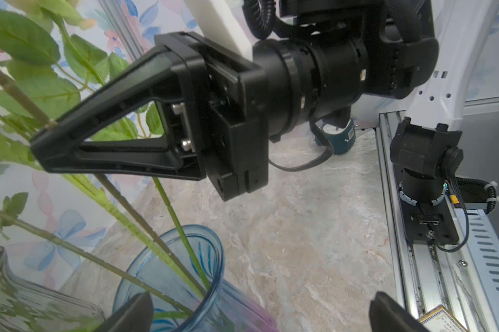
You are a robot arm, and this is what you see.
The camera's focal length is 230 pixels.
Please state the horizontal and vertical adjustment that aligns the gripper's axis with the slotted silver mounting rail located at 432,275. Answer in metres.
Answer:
0.250 m to the right, then 0.186 m down.
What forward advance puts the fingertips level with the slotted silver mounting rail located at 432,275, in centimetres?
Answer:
17.0 cm.
